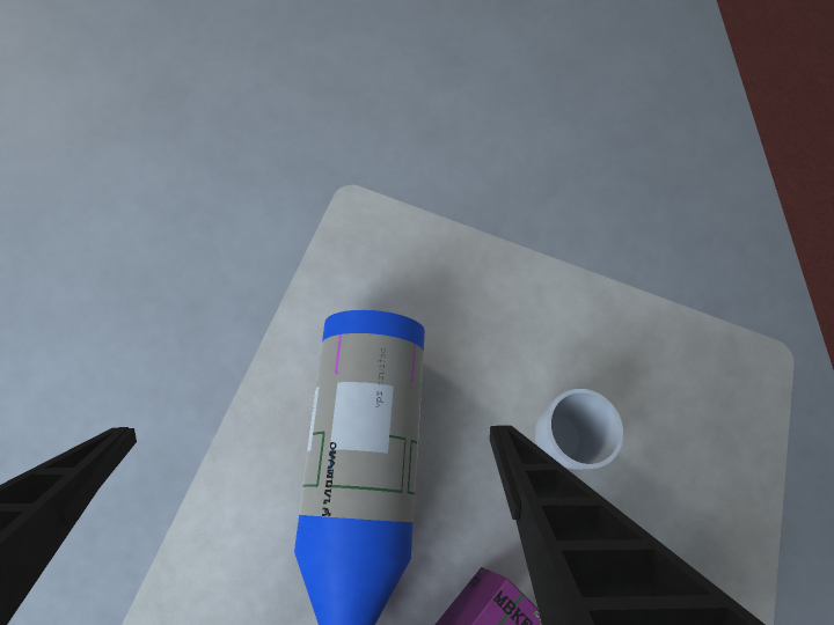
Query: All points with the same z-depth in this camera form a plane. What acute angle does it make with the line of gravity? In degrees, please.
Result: 68
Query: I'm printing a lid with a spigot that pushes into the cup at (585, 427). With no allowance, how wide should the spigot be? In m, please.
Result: 0.04
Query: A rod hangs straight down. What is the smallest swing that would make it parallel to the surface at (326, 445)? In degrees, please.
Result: 50
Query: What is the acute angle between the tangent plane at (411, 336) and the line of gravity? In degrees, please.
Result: 45
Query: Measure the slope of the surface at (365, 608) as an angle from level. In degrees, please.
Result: 37
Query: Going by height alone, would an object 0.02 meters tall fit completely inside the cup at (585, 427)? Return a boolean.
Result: true
